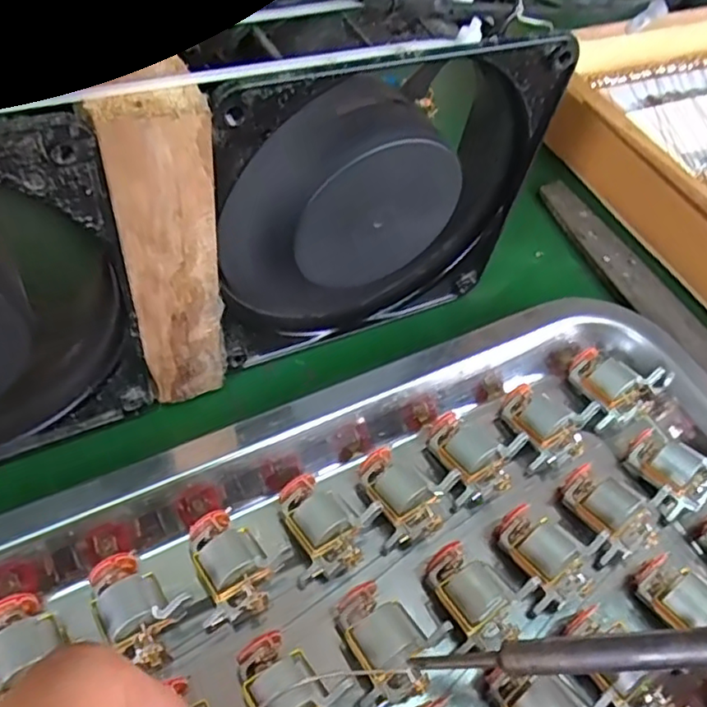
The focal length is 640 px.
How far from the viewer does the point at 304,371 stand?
0.254 metres

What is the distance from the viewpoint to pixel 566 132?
33.9 centimetres

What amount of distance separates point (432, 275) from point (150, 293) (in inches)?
5.09

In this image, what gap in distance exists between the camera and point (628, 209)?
12.60 inches

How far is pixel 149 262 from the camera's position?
173 mm

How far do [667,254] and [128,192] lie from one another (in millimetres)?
257

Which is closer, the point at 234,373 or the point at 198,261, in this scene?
the point at 198,261

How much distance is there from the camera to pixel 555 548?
0.205 meters

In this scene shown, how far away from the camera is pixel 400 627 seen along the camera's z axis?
18.6 centimetres

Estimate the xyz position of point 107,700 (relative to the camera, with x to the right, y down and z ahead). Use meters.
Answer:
(-0.040, 0.056, 0.103)

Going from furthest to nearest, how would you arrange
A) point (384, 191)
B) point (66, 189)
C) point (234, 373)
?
point (234, 373), point (384, 191), point (66, 189)

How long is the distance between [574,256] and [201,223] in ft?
0.669

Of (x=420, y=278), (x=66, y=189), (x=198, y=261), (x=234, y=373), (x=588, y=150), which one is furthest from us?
(x=588, y=150)

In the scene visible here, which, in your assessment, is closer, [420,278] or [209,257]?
[209,257]

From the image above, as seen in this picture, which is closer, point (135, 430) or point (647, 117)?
point (135, 430)

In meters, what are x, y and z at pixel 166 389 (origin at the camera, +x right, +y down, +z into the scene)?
(-0.066, 0.013, 0.224)

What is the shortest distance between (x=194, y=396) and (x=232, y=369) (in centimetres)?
1.8

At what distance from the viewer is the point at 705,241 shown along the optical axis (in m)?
0.288

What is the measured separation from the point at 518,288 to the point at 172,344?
166mm

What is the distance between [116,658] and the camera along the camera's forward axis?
0.113 m

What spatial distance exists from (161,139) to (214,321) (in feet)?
0.238

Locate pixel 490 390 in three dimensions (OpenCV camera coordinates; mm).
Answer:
(56, 15, 263)

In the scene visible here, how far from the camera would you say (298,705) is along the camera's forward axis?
172mm
